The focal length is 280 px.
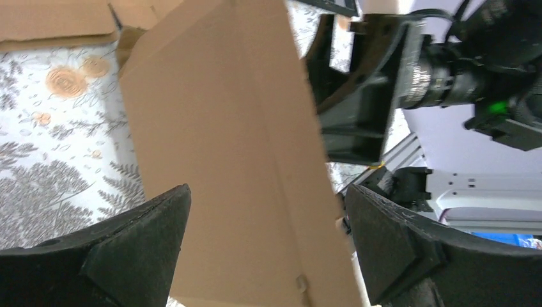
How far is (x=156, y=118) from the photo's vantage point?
0.28m

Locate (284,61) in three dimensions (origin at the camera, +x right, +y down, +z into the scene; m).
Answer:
(0.007, -0.056, 0.161)

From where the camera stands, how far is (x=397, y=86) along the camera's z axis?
0.584ft

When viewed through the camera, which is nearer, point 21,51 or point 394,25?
point 394,25

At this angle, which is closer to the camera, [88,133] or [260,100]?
[260,100]

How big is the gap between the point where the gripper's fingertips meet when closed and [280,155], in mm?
38

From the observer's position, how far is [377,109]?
0.629 ft

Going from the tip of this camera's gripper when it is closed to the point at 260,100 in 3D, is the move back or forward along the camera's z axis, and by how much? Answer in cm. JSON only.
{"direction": "forward", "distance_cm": 3.2}

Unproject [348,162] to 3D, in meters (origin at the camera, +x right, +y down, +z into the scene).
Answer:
(0.056, 0.004, 0.205)

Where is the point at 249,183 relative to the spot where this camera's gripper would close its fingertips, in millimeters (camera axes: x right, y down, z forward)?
(-15, 1, 57)

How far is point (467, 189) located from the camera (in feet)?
1.48

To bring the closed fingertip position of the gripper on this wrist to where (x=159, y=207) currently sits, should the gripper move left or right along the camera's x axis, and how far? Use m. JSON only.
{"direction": "left", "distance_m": 0.043}

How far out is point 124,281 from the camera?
0.276ft

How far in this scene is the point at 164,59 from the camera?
10.25 inches

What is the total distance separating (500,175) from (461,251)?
1.617 feet

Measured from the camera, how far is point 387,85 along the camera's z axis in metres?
0.18

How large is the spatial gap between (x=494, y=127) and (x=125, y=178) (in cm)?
40.9

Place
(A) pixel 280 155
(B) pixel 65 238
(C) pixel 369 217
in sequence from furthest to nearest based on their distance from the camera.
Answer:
(A) pixel 280 155
(C) pixel 369 217
(B) pixel 65 238

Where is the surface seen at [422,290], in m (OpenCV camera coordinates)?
(0.041, 0.037, 0.075)

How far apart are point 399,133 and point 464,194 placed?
1.079ft

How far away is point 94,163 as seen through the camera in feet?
1.10

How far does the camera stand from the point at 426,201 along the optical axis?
1.586 feet

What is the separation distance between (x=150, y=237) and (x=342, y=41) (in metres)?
0.69

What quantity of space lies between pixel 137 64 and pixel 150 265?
10.66 inches

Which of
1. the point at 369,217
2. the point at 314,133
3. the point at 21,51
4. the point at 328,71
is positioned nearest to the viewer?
the point at 369,217

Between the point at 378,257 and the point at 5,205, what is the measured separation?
364 millimetres

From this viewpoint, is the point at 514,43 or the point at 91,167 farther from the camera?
the point at 91,167
